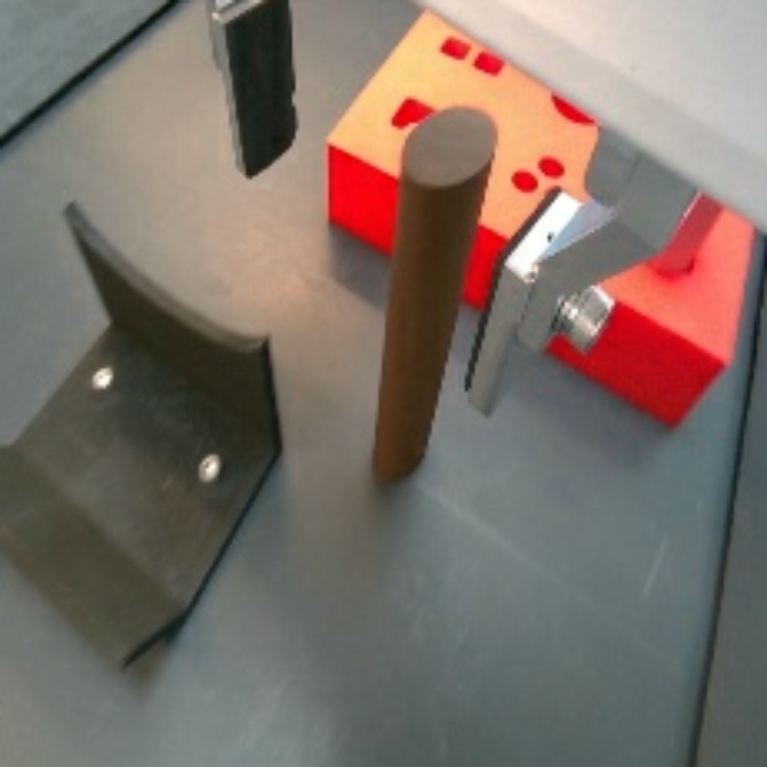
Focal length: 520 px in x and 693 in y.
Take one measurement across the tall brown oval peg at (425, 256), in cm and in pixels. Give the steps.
Actual size ≈ 15.1 cm
Opposite edges: (375, 475), (458, 112)
Size in the image = √((458 − 375)² + (475 − 112)²) = 372 px
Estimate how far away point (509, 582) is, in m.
0.25
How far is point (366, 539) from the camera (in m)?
0.26
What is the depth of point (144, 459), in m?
0.27
